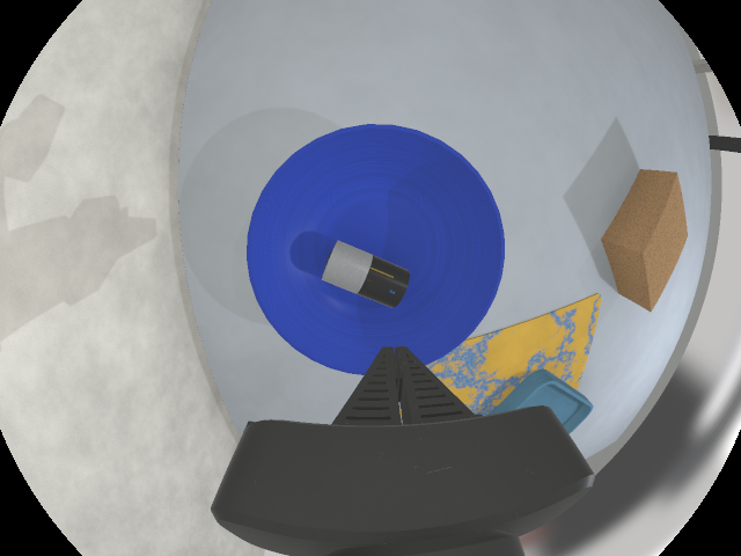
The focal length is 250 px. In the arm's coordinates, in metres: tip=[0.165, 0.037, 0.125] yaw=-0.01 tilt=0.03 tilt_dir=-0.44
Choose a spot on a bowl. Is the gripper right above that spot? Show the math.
Bowl: at (388, 218)
Spot straight below the gripper: (381, 291)
Offset right in the image: about 0.007 m
Offset up in the image: about 0.050 m
Image right, in the arm's axes = (cos(yaw), sin(yaw)) = (cos(-0.01), sin(-0.01)) = (1.000, -0.010)
Image up, in the arm's axes = (-sin(yaw), cos(yaw)) = (0.010, 1.000)
Move = offset right * image right + offset up * image up = 0.007 * (1.000, -0.010) + 0.050 * (0.010, 1.000) = (0.007, 0.050) m
Target = tip + move = (0.165, 0.037) + (0.007, 0.050) = (0.172, 0.087) m
Distance to move = sqrt(0.007^2 + 0.050^2) = 0.050 m
Lined up (within 0.02 m)? 0.050 >= 0.02, so no
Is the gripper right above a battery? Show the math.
Battery: at (366, 275)
Spot straight below the gripper: (381, 291)
Offset right in the image: about -0.011 m
Offset up in the image: about 0.013 m
Image right, in the arm's axes = (cos(yaw), sin(yaw)) = (cos(-0.01), sin(-0.01)) = (1.000, -0.010)
Image up, in the arm's axes = (-sin(yaw), cos(yaw)) = (0.010, 1.000)
Move = offset right * image right + offset up * image up = -0.011 * (1.000, -0.010) + 0.013 * (0.010, 1.000) = (-0.011, 0.013) m
Target = tip + move = (0.165, 0.037) + (-0.011, 0.013) = (0.154, 0.050) m
Distance to move = sqrt((-0.011)^2 + 0.013^2) = 0.017 m
Lined up (within 0.02 m)? 0.017 < 0.02, so yes
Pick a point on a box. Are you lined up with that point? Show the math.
Box: at (636, 239)
Spot straight below the gripper: (381, 291)
Offset right in the image: about 0.285 m
Offset up in the image: about 0.057 m
Image right, in the arm's axes = (cos(yaw), sin(yaw)) = (cos(-0.01), sin(-0.01)) = (1.000, -0.010)
Image up, in the arm's axes = (-sin(yaw), cos(yaw)) = (0.010, 1.000)
Move = offset right * image right + offset up * image up = 0.285 * (1.000, -0.010) + 0.057 * (0.010, 1.000) = (0.286, 0.054) m
Target = tip + move = (0.165, 0.037) + (0.286, 0.054) = (0.451, 0.091) m
Distance to move = sqrt(0.286^2 + 0.054^2) = 0.291 m
Lined up (within 0.02 m)? 0.291 >= 0.02, so no
